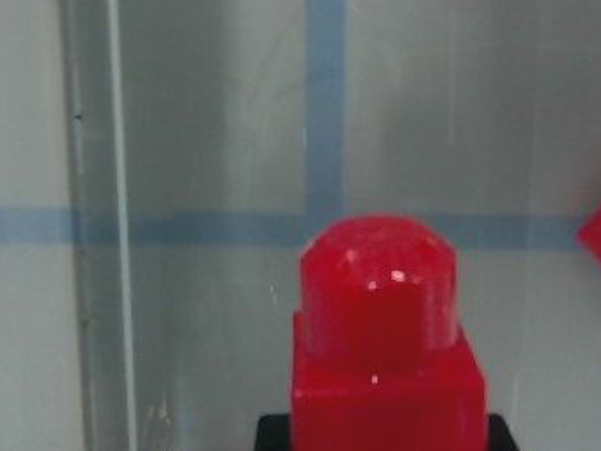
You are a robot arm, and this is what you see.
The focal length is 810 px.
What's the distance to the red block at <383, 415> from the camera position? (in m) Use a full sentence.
From where the picture was taken, the red block at <383, 415> is about 0.134 m away.
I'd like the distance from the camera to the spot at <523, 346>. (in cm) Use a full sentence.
In camera coordinates, the spot at <523, 346> has a depth of 23.8 cm.
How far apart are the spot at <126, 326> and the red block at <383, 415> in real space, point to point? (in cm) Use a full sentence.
The segment joining the spot at <126, 326> and the red block at <383, 415> has a length of 12.0 cm.
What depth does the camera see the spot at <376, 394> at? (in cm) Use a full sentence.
The camera sees the spot at <376, 394> at a depth of 13.3 cm.
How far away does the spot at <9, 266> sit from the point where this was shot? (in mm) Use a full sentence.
From the viewpoint of this photo, the spot at <9, 266> is 230 mm away.
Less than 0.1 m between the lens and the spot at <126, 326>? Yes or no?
No
